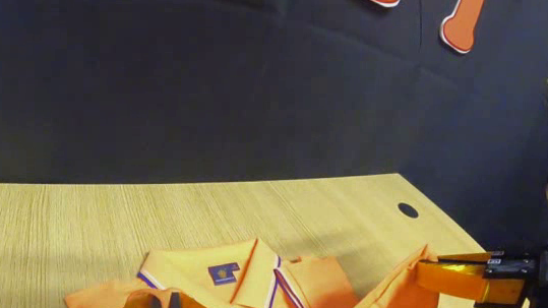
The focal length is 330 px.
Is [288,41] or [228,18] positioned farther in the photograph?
[288,41]

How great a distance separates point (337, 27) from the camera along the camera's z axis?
44.1 centimetres

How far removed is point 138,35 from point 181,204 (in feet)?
0.913

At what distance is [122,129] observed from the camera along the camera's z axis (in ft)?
1.278

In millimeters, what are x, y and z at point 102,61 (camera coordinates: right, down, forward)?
(-188, -124, 319)

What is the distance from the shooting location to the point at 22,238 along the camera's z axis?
11.38 inches

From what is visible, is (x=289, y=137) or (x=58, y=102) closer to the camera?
(x=58, y=102)

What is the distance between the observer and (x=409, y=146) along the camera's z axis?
0.755 meters

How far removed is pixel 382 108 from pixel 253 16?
34.4 centimetres

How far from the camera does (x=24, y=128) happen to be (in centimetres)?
31.8

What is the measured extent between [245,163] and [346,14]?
31.2 centimetres

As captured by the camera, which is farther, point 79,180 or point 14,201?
point 79,180

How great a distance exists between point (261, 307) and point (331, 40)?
0.408m

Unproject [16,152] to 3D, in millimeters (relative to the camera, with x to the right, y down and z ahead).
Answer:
(-334, -3, 330)

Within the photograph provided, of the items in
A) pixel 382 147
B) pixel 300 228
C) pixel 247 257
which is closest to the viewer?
pixel 247 257

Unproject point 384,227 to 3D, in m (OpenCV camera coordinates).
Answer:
(0.220, 0.151, 0.587)

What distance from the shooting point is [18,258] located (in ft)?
0.858

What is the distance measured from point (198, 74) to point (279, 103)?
5.51 inches

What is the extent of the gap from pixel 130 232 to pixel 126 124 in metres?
0.162

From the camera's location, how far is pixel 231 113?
0.456 m

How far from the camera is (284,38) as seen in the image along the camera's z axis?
0.413 m

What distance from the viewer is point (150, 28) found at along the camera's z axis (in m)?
0.324

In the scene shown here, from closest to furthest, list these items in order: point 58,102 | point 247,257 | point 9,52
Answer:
point 9,52 < point 58,102 < point 247,257
